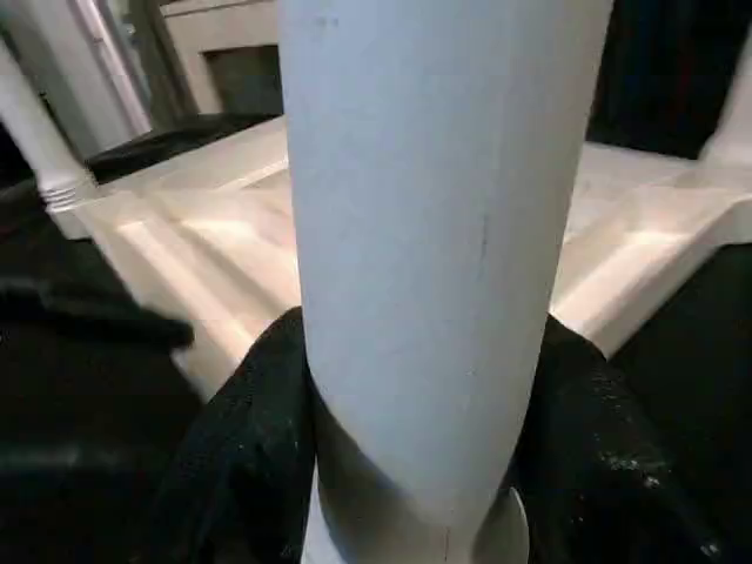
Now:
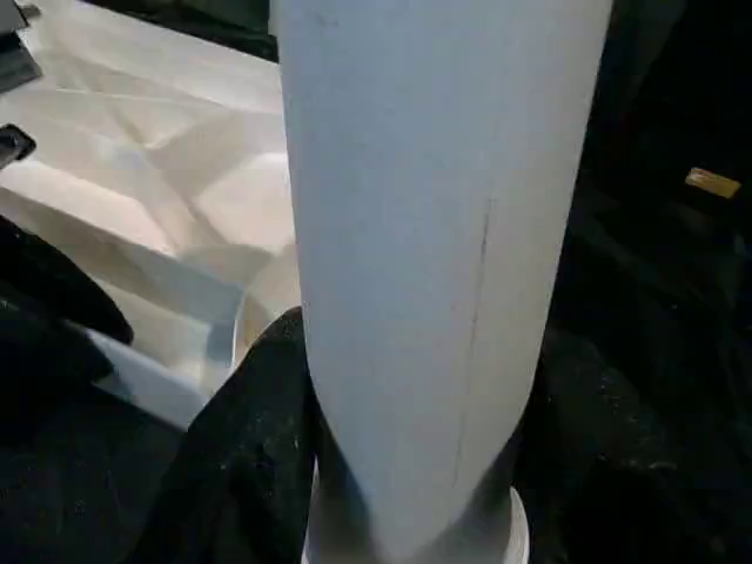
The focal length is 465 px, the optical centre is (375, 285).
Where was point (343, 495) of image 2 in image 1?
on the gripper
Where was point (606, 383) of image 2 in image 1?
on the gripper
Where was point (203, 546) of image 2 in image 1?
on the gripper
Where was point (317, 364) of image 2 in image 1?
on the gripper
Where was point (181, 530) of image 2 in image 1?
on the gripper
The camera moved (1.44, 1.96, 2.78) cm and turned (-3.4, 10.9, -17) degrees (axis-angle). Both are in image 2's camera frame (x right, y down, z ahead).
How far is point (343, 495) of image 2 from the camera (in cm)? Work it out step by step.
Match in image 1: it moves with the camera, so can't triangulate
Depth by eye ≈ 7.2 cm
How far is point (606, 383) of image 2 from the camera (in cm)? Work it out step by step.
Match in image 1: it moves with the camera, so can't triangulate
Depth by eye ≈ 6.6 cm
